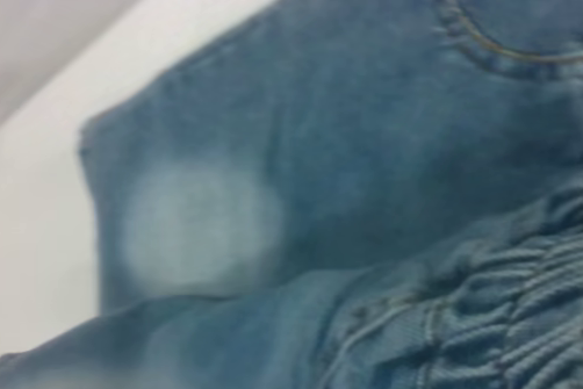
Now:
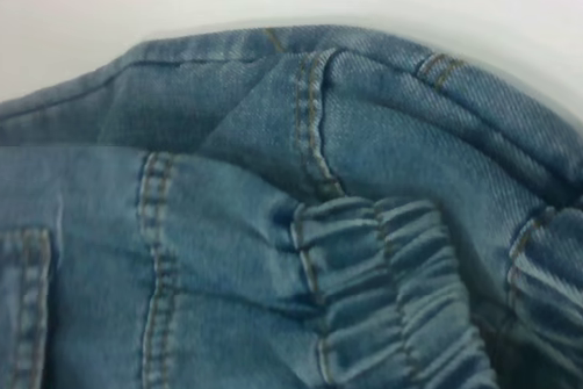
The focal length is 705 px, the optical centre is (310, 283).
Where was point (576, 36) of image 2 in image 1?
out of view
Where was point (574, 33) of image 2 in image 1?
out of view
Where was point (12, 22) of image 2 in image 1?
out of view
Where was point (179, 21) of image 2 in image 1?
out of view
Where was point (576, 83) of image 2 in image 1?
out of view
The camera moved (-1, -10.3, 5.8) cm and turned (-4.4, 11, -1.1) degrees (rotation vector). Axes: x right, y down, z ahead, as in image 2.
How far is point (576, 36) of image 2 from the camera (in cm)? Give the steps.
Same point in image 1: out of view, so can't triangulate
Depth ≈ 20.5 cm
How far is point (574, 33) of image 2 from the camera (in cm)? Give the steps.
Same point in image 1: out of view, so can't triangulate
Depth ≈ 20.6 cm
